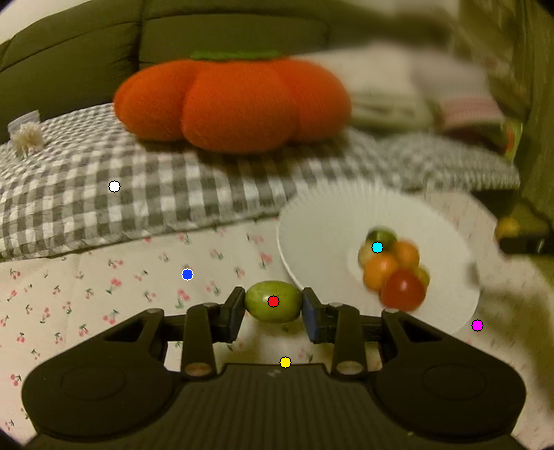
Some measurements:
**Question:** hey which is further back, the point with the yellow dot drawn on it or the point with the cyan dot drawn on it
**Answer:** the point with the cyan dot drawn on it

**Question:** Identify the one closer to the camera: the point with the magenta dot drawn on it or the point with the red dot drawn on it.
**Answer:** the point with the red dot drawn on it

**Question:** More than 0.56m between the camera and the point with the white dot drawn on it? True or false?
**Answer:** false

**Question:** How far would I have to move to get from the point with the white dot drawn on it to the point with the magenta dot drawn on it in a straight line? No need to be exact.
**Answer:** 0.42m

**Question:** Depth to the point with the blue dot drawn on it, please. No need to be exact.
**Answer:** 0.23m

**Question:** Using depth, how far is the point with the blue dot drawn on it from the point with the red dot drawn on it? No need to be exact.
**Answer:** 0.11m

